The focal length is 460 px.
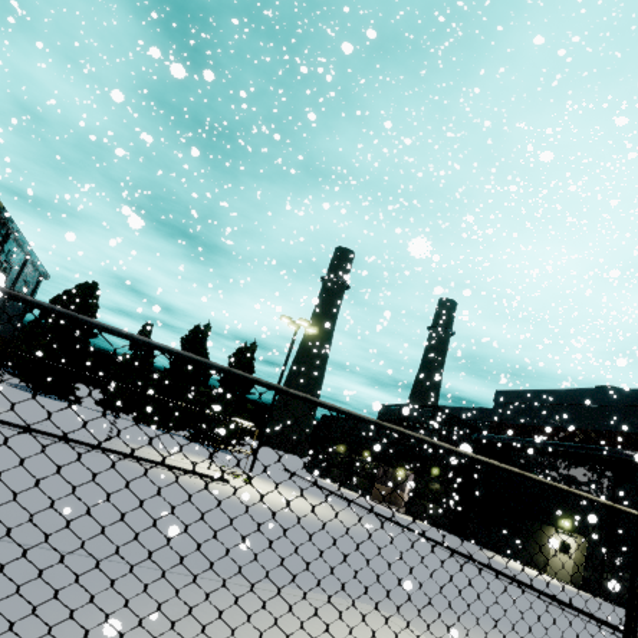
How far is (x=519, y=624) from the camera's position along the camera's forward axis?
12.5 metres

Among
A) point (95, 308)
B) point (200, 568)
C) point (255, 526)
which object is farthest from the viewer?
point (95, 308)

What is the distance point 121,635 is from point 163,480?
18323 mm

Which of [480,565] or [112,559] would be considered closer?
[112,559]

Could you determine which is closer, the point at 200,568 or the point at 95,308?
the point at 200,568

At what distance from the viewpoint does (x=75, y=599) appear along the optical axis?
223 inches

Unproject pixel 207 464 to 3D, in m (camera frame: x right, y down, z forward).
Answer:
(-6.80, 9.04, 27.77)

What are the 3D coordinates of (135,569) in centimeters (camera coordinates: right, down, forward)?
(-297, 410, 729)

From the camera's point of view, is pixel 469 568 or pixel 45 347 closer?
pixel 469 568

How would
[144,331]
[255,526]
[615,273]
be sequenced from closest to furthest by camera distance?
[615,273], [255,526], [144,331]

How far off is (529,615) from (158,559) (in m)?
12.0

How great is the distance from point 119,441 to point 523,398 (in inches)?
1029

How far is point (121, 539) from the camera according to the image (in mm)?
9475

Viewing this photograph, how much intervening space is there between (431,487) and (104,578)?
33826 millimetres

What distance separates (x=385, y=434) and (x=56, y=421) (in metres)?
29.5

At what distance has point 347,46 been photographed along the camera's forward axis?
354 cm

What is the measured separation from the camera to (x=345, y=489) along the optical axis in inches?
1893

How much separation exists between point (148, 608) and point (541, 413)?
29.6 meters

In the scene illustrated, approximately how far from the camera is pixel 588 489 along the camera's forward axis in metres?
25.1

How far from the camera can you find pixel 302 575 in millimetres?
10837

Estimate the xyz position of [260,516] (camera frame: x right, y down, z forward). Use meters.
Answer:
(-2.21, 7.60, 17.16)

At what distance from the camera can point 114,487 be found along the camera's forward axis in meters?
14.4

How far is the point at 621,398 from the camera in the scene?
25.2m
